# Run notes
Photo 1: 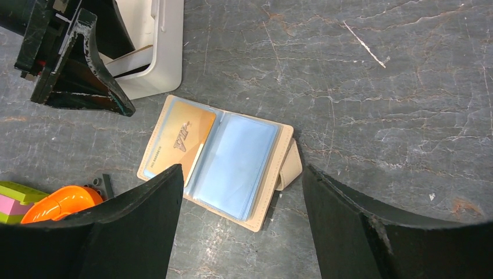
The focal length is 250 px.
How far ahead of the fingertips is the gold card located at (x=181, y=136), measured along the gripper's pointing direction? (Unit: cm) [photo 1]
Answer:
9.6
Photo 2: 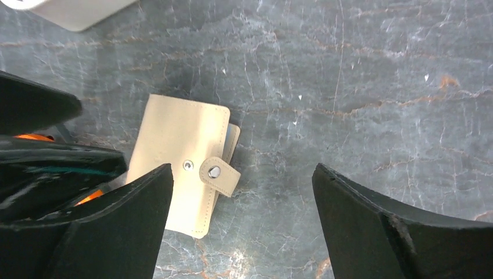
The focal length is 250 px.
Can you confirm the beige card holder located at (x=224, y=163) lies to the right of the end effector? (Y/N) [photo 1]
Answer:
N
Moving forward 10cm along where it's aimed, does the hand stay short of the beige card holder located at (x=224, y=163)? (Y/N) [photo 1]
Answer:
N
